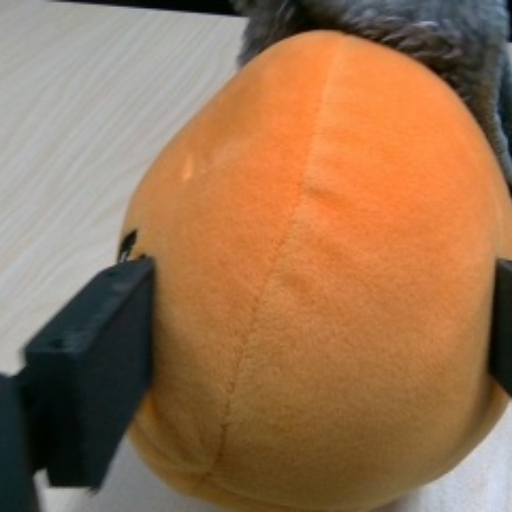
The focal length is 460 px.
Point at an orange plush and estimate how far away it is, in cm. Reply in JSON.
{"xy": [321, 222], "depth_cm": 7.9}
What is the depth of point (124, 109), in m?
0.312
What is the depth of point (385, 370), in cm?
7.7
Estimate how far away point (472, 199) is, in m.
0.090
